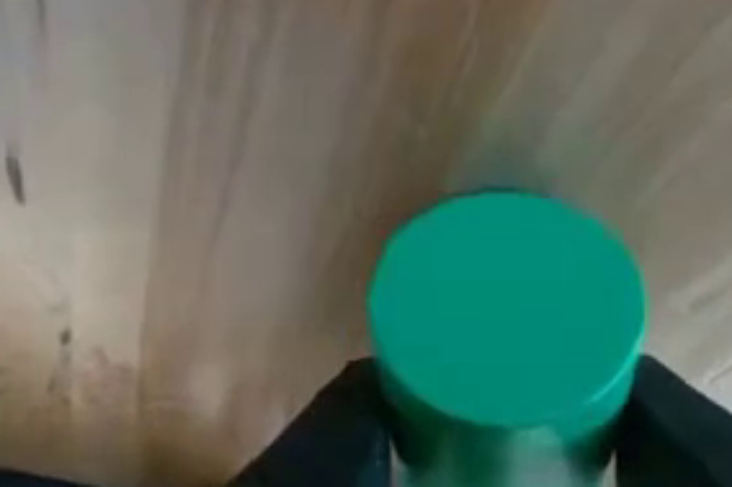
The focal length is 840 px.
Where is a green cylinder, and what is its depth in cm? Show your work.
Location: (509, 313)
Edge pixels: (380, 366), (613, 424)
Apparent size = sqrt((613 - 380)^2 + (424 - 366)^2) = 240 px
Real size ≈ 2.4 cm
Distance from the camera = focal length * real size / apparent size = 840 * 2.4 / 240 = 8.4 cm
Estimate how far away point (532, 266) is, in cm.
8.8
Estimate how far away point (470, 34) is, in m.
0.081
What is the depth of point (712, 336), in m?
0.119
